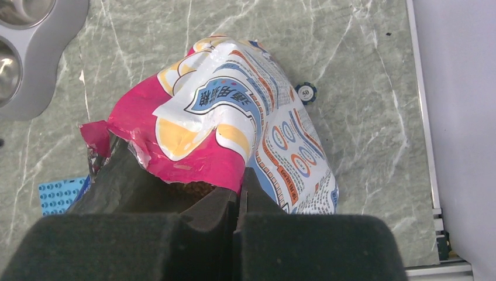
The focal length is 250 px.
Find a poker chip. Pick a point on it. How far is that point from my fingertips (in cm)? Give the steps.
Where the fingertips would meet: pixel (242, 171), depth ≈ 14.9 cm
Poker chip: pixel (305, 89), depth ≈ 44.8 cm
Forward = object depth − fingertip depth = 44.8 − 14.9 = 29.9 cm
Right of the fingertips ≈ 9.9 cm
Down from the fingertips ≈ -10.7 cm
Total distance = √(forward² + right² + down²) = √(29.9² + 9.9² + (-10.7)²) = 33.3 cm
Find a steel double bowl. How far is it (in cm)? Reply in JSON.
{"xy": [42, 23], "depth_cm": 42.8}
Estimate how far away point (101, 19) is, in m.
0.474
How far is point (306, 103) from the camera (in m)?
0.449
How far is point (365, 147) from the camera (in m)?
0.444
